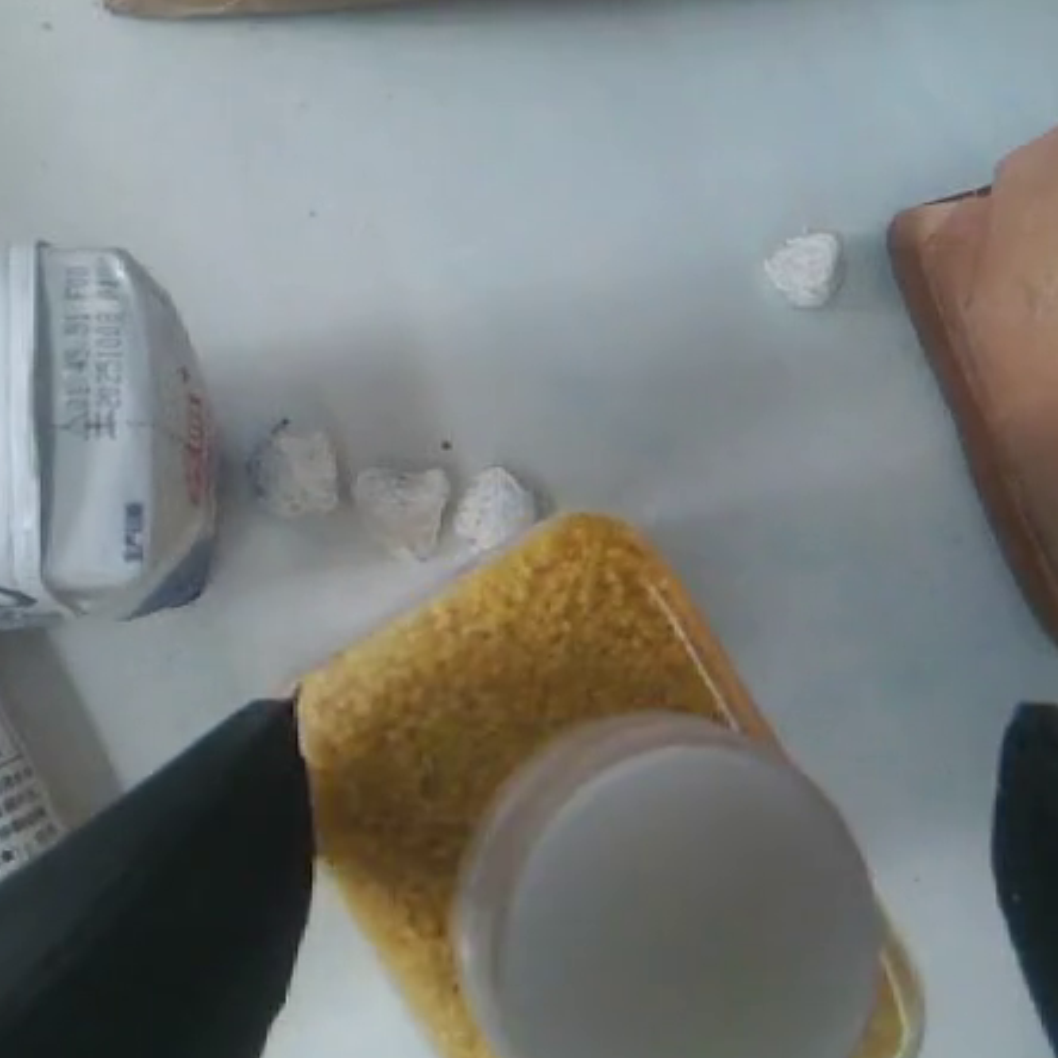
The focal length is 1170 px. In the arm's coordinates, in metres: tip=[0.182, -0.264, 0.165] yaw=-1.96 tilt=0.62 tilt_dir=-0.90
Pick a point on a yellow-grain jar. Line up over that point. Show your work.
Yellow-grain jar: at (601, 670)
Going straight down, the gripper lands at: (660, 786)
Offset right in the picture ≈ -0.004 m
Offset up in the picture ≈ 0.011 m
Picture right, in the arm's axes = (cos(yaw), sin(yaw)) = (cos(-1.96), sin(-1.96)) = (-0.379, -0.925)
Picture up, in the arm's axes = (-sin(yaw), cos(yaw)) = (0.925, -0.379)
Move = offset right * picture right + offset up * picture up = -0.004 * (-0.379, -0.925) + 0.011 * (0.925, -0.379) = (0.012, 0.000) m
Target = tip + move = (0.182, -0.264) + (0.012, 0.000) = (0.194, -0.264) m
Length of the move = sqrt(0.012^2 + 0.000^2) = 0.012 m
Already lined up (within 0.02 m)? 0.012 < 0.02, so yes
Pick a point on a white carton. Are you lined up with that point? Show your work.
White carton: at (41, 430)
Going straight down, the gripper lands at: (660, 786)
Offset right in the picture ≈ -0.066 m
Offset up in the picture ≈ 0.041 m
Picture right, in the arm's axes = (cos(yaw), sin(yaw)) = (cos(-1.96), sin(-1.96)) = (-0.379, -0.925)
Picture up, in the arm's axes = (-sin(yaw), cos(yaw)) = (0.925, -0.379)
Move = offset right * picture right + offset up * picture up = -0.066 * (-0.379, -0.925) + 0.041 * (0.925, -0.379) = (0.063, 0.046) m
Target = tip + move = (0.182, -0.264) + (0.063, 0.046) = (0.245, -0.218) m
Length of the move = sqrt(0.063^2 + 0.046^2) = 0.078 m
Lined up (within 0.02 m)? 0.078 >= 0.02, so no
